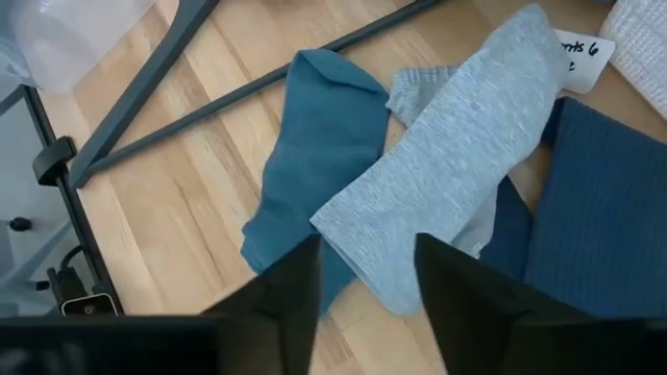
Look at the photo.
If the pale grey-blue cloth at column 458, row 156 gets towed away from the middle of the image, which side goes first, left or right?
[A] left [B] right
[B]
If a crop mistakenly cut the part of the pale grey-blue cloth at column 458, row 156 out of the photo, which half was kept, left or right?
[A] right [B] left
[B]
